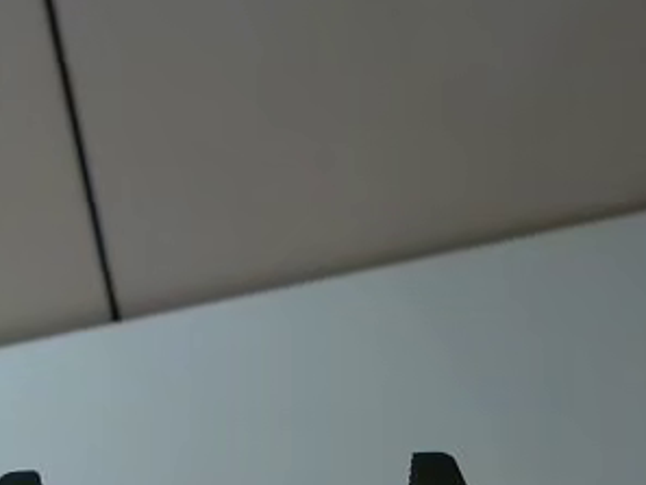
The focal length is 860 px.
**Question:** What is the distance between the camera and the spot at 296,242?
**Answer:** 43.5 cm

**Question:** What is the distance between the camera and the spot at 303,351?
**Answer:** 41.1 cm

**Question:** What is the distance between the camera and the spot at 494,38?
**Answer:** 40.0 cm

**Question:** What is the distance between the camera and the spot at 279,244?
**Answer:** 43.3 cm

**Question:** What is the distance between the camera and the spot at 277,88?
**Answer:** 37.9 cm

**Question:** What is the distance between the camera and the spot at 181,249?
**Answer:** 41.7 cm

